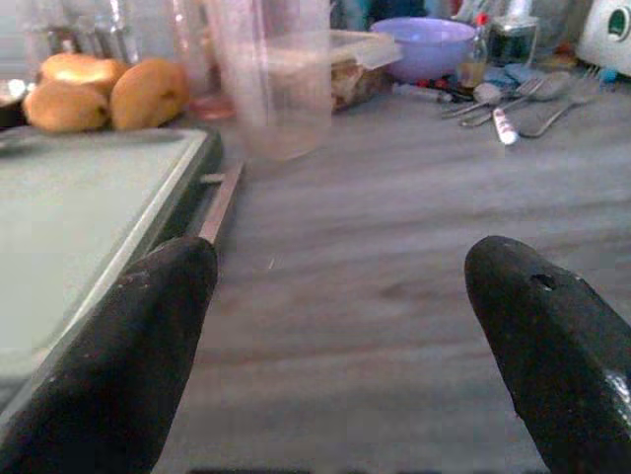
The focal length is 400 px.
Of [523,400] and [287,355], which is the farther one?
[287,355]

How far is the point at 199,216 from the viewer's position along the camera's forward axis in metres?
0.27

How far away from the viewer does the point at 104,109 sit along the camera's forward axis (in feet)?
1.29

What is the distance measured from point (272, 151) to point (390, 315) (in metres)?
0.21

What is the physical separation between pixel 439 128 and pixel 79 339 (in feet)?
1.29

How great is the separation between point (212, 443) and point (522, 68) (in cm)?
57.0

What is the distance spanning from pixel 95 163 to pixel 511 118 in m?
0.40

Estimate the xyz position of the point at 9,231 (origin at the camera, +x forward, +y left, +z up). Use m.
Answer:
(0.242, 0.188, 0.003)

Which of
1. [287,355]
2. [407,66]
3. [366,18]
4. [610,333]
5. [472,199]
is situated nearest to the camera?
[610,333]

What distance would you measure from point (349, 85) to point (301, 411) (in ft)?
1.19

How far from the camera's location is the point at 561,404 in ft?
0.21

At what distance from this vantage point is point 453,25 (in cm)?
55.2

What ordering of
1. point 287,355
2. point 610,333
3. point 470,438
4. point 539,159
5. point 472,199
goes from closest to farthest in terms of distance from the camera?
point 610,333
point 470,438
point 287,355
point 472,199
point 539,159

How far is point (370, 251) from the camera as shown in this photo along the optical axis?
0.802 ft

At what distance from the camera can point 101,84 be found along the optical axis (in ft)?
1.39

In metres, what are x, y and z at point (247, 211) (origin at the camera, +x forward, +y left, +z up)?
(0.288, 0.051, 0.017)

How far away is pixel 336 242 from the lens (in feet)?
0.83

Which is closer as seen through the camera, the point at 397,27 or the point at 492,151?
the point at 492,151

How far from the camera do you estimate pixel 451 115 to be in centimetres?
43.1

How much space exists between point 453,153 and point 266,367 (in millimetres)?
262

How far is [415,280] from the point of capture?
0.725ft

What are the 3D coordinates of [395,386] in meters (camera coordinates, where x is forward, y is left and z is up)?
(0.168, -0.032, -0.063)

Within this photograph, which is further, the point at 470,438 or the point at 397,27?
the point at 397,27
